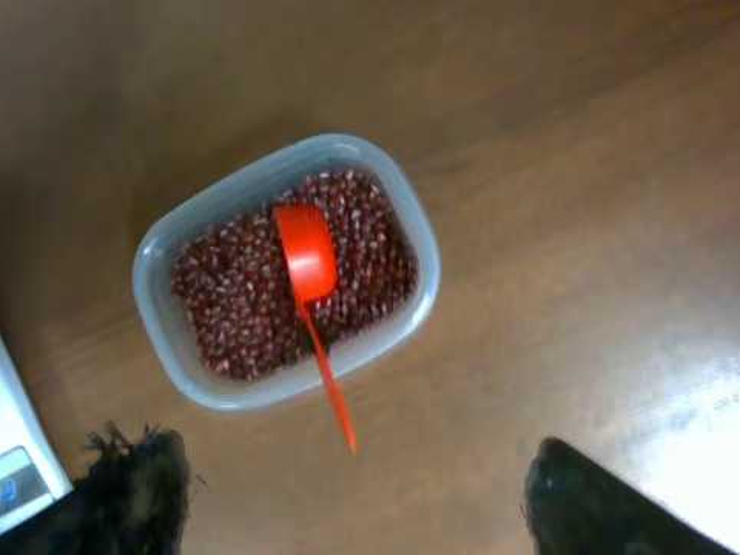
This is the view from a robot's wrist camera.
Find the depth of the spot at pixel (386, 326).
The spot at pixel (386, 326) lies at roughly 25.8 centimeters from the camera.
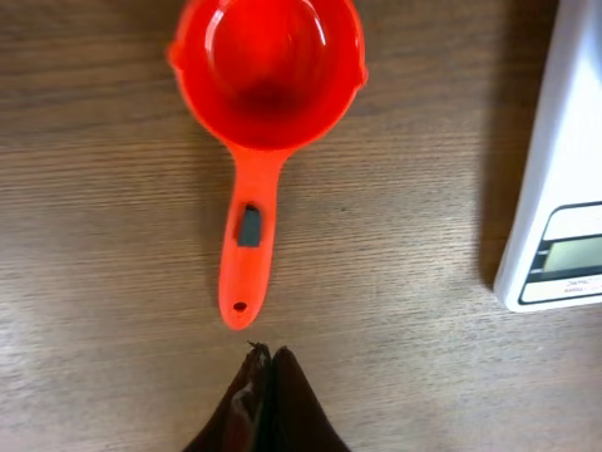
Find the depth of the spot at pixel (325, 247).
The spot at pixel (325, 247) lies at roughly 18.8 centimeters from the camera.
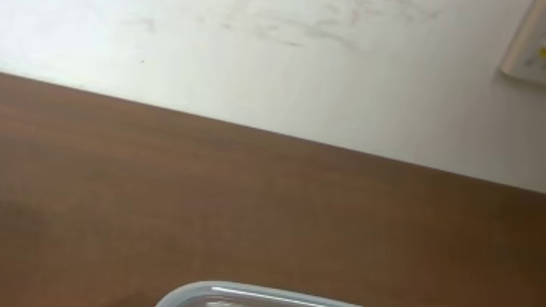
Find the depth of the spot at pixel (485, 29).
The spot at pixel (485, 29) lies at roughly 59.0 centimeters from the camera.
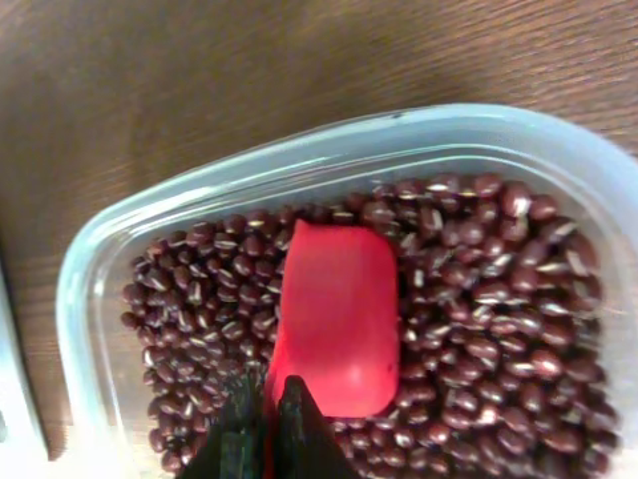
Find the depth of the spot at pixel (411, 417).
The spot at pixel (411, 417) lies at roughly 12.2 centimeters from the camera.
